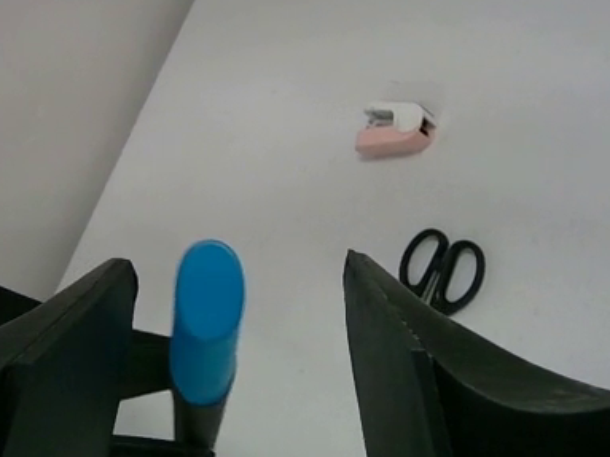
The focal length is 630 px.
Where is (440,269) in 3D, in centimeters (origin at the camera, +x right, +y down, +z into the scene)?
(9.5, 2.9, 45.6)

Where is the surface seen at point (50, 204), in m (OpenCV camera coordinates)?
(-0.335, -0.031, 0.806)

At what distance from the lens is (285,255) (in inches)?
22.14

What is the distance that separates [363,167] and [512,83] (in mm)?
135

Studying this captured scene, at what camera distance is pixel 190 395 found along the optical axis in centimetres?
15.1

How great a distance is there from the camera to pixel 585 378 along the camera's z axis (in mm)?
380

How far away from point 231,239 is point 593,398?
557 millimetres

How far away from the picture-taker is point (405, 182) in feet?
1.660

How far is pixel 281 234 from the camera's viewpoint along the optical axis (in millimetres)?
575

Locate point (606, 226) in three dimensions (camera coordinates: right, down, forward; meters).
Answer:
(0.184, -0.002, 0.398)

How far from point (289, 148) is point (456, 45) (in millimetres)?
181

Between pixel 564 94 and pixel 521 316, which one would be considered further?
pixel 564 94

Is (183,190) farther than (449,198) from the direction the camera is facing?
Yes

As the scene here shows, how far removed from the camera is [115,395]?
130mm

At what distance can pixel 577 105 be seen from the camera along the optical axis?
435 mm

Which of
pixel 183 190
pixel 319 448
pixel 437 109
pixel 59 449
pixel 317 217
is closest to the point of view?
pixel 59 449

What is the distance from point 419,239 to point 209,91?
36.1cm

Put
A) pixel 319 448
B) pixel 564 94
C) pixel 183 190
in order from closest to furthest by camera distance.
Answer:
pixel 564 94
pixel 319 448
pixel 183 190

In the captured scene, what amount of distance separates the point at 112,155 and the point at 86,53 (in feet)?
0.461

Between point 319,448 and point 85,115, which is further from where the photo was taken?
point 85,115

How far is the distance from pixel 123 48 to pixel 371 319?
788 millimetres

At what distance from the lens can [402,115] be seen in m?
0.494

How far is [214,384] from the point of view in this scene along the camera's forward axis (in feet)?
0.485
